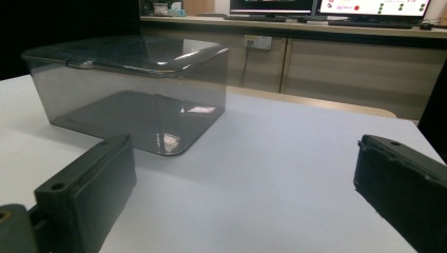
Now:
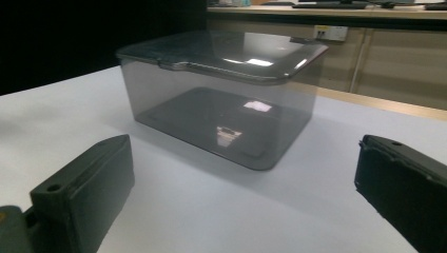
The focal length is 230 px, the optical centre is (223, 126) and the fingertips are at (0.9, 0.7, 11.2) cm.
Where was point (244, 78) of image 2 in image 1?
[144, 73]
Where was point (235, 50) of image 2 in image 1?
[144, 50]
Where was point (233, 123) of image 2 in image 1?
[150, 119]
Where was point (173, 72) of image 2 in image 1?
[83, 71]
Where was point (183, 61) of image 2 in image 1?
[90, 60]
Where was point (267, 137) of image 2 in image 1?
[174, 126]
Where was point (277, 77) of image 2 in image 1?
[175, 70]
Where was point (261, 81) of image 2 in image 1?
[160, 74]
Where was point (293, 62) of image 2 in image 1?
[193, 59]
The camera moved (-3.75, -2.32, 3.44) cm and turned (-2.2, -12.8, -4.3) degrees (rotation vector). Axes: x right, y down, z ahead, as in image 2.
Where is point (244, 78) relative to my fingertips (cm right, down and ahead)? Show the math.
In image 1: (144, 73)
Lens distortion: small
With the camera's turn undone = (144, 73) rotated by (2.2, 12.8, 4.3) degrees = (202, 63)
Shift in x = 202 - 244 = -42 px
Pixels from centre = 202 - 223 = -21 px
Depth = (focal length * move right - pixels from centre * move ahead) / shift = (230 * (-3.75) - (-21) * 3.44) / (-42) = (-862.5 - (-72.24)) / (-42) = -790.26 / (-42) = 18.8 cm
Right of the camera = (x - centre x) * depth / focal length = (244 - 223) * 18.8 / 230 = 1.7 cm
Down from the camera = (y - centre y) * depth / focal length = (78 - 126) * 18.8 / 230 = -3.9 cm
Offset = (right, down, depth) - fingertips = (1.7, -3.9, 18.8) - (0.9, 0.7, 11.2) = (0.8, -4.6, 7.6) cm
Between the fingers? no
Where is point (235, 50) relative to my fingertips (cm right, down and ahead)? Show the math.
In image 1: (144, 50)
Lens distortion: small
With the camera's turn undone = (144, 50) rotated by (2.2, 12.8, 4.3) degrees = (203, 40)
Shift in x = 203 - 235 = -32 px
Pixels from centre = 203 - 223 = -20 px
Depth = (focal length * move right - pixels from centre * move ahead) / shift = (230 * (-3.75) - (-20) * 3.44) / (-32) = (-862.5 - (-68.8)) / (-32) = -793.7 / (-32) = 24.8 cm
Right of the camera = (x - centre x) * depth / focal length = (235 - 223) * 24.8 / 230 = 1.3 cm
Down from the camera = (y - centre y) * depth / focal length = (50 - 126) * 24.8 / 230 = -8.2 cm
Offset = (right, down, depth) - fingertips = (1.3, -8.2, 24.8) - (0.9, 0.7, 11.2) = (0.4, -8.9, 13.6) cm
Between the fingers? no
